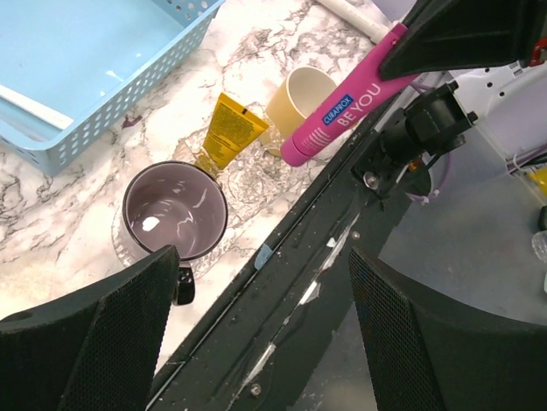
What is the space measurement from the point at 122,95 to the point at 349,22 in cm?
47.8

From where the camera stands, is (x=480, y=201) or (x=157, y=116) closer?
(x=157, y=116)

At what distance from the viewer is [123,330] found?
0.320 feet

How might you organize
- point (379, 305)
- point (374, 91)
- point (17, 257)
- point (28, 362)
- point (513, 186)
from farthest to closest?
point (513, 186) > point (17, 257) > point (374, 91) > point (379, 305) > point (28, 362)

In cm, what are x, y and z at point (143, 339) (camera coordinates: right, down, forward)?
(-4.2, 4.4, 11.1)

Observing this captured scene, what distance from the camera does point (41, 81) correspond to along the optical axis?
1.191 feet

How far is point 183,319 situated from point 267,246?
0.431 ft

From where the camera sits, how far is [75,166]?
0.353 m

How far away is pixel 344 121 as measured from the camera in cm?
27.0

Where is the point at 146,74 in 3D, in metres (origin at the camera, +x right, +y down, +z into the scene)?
(-0.129, -0.133, 0.349)

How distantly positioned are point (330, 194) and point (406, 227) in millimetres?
145

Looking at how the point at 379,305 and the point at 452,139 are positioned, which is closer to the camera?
the point at 379,305

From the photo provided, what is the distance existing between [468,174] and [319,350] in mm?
474

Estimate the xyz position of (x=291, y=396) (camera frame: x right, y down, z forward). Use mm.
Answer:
(19, 211, 373)

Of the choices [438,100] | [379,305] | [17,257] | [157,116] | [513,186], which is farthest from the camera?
[513,186]

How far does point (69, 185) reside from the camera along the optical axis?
0.345 m

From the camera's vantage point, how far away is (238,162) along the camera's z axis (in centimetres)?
44.0

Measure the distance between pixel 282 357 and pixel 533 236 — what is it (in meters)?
0.624

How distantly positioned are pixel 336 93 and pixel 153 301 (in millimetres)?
209

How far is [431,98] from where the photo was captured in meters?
0.456

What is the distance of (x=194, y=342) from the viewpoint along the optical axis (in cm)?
35.1

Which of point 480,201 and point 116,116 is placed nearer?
point 116,116

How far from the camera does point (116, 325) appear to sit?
3.68 inches
